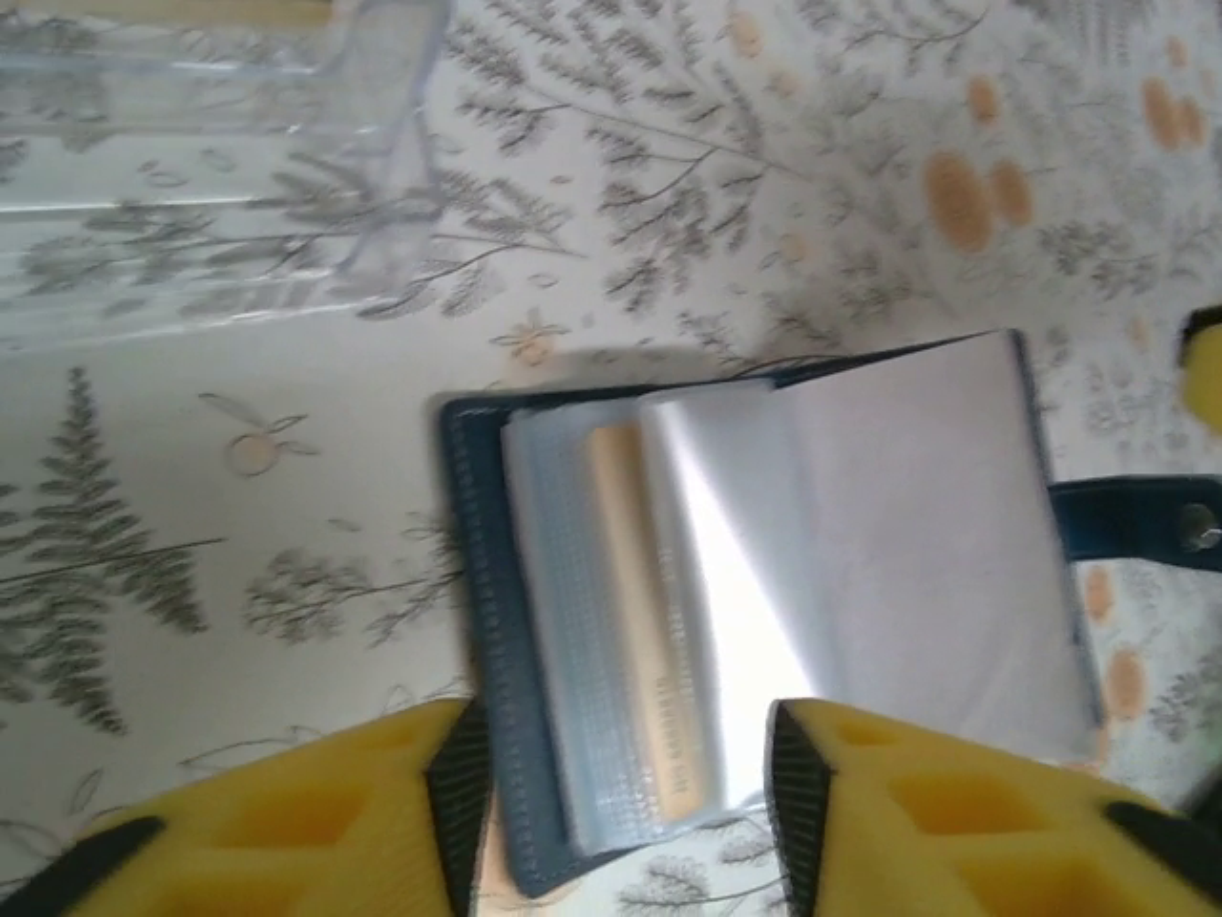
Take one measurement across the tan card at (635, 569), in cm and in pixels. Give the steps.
Physical size ≈ 8.6 cm
Endpoints: (608, 428), (684, 816)
Size in pixels = √((684 − 608)² + (816 − 428)²) = 395 px
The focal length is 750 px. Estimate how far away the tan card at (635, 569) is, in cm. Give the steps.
Distance from the camera = focal length × physical size / size in pixels = 750 × 8.6 / 395 = 16.3 cm
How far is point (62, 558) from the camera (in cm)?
12.1
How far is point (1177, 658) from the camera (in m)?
0.32
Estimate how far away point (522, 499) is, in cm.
15.4
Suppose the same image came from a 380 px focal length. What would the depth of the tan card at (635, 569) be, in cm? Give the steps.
Distance from the camera = focal length × physical size / size in pixels = 380 × 8.6 / 395 = 8.3 cm
